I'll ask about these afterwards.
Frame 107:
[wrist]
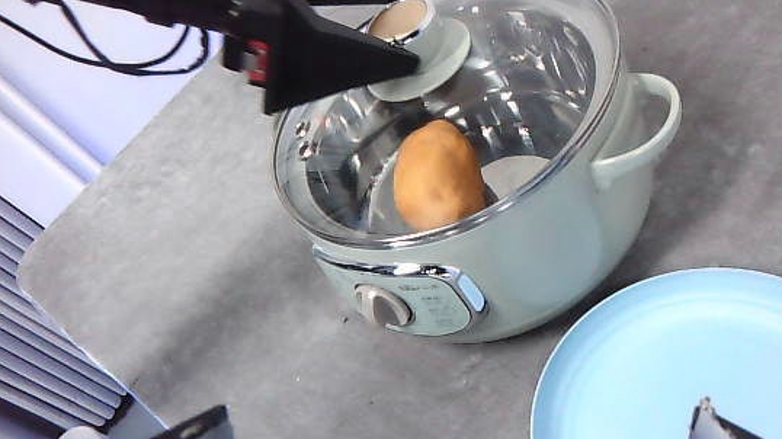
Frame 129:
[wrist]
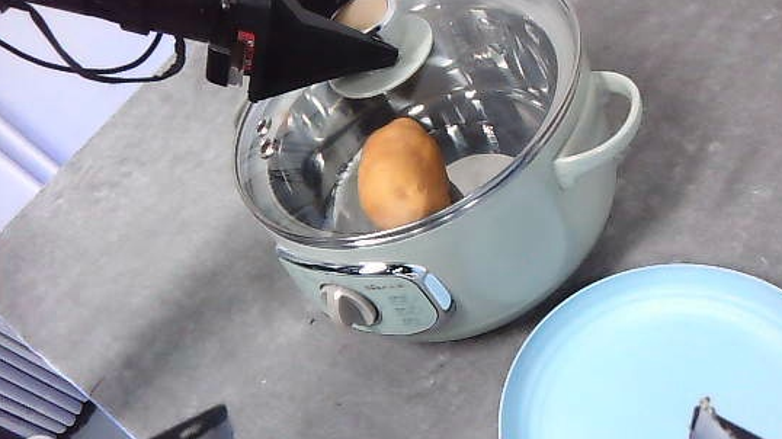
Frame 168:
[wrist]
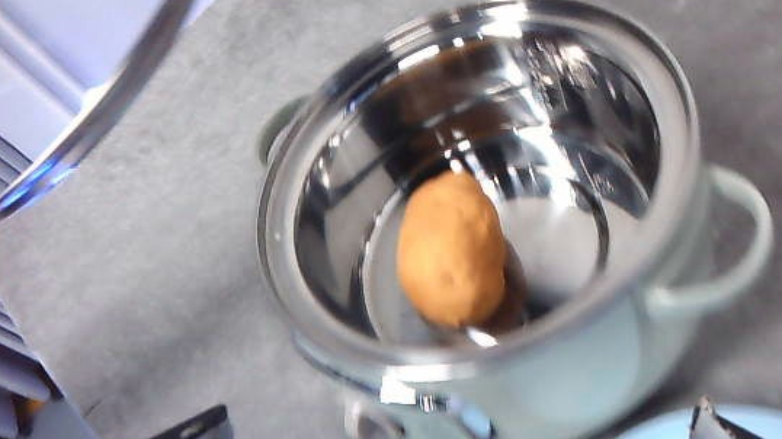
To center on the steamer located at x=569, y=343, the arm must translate right.
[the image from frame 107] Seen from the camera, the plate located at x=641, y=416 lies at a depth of 16 inches.
